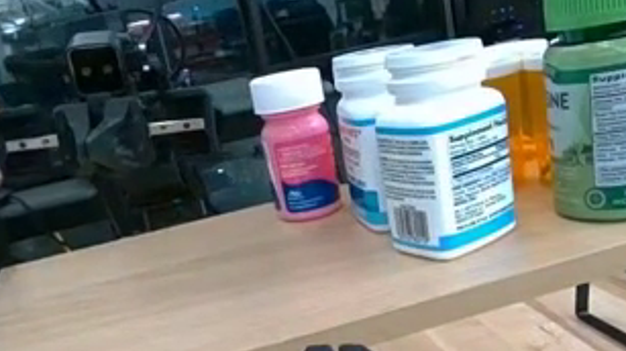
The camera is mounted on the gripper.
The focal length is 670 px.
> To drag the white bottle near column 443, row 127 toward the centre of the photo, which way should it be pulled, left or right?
left
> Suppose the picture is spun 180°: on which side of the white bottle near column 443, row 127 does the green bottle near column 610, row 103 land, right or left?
left
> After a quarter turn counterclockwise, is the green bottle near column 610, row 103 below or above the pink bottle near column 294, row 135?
above
